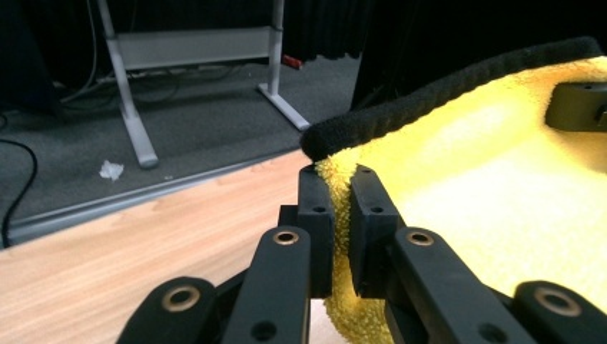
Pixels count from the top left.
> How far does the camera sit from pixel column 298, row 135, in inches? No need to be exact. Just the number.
60
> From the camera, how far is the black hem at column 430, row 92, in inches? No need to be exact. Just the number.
5
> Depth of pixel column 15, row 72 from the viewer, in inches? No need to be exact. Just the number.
43
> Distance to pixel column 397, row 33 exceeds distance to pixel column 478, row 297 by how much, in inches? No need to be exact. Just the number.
47
